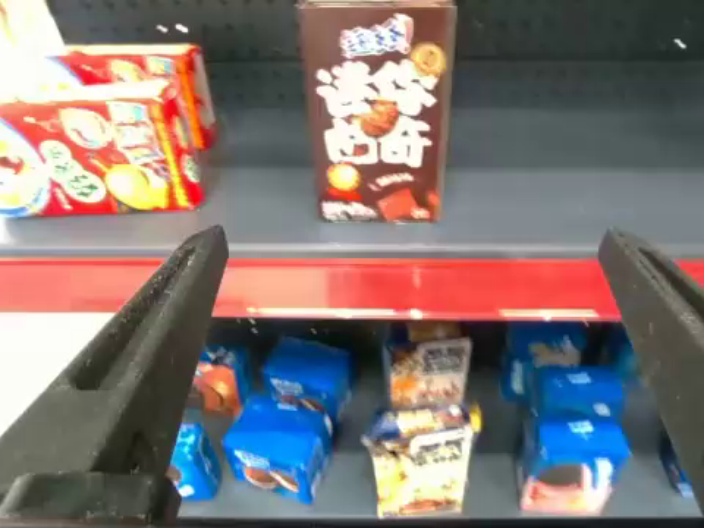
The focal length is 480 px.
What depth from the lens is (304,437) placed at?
638mm

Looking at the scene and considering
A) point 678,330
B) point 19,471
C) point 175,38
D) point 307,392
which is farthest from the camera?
point 307,392

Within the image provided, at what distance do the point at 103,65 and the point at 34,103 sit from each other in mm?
94

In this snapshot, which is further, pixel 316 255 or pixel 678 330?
pixel 316 255

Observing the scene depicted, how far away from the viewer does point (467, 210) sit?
14.89 inches

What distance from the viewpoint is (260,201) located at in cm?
39.5

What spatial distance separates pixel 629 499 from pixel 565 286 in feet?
1.490

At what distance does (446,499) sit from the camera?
1.933 feet

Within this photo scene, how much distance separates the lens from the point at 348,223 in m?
0.365

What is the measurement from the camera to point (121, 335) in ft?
0.288

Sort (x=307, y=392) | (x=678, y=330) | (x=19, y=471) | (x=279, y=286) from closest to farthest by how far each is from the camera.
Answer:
1. (x=19, y=471)
2. (x=678, y=330)
3. (x=279, y=286)
4. (x=307, y=392)

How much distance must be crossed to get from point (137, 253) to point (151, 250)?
0.011 meters

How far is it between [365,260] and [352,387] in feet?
1.531

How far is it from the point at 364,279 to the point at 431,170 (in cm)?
8.8

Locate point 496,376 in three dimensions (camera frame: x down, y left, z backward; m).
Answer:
(0.177, -0.228, -0.740)

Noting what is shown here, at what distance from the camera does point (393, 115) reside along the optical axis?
30.4 cm

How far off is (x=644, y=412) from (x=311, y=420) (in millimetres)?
486

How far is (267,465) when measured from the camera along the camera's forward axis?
0.620 meters

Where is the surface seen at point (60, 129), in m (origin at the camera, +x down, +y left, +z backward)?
(-0.094, 0.204, -0.344)

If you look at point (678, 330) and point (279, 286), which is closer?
point (678, 330)

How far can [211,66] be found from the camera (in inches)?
21.83

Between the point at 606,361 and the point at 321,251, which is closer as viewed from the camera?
the point at 321,251

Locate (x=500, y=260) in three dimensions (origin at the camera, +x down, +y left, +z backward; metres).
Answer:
(-0.003, -0.100, -0.314)
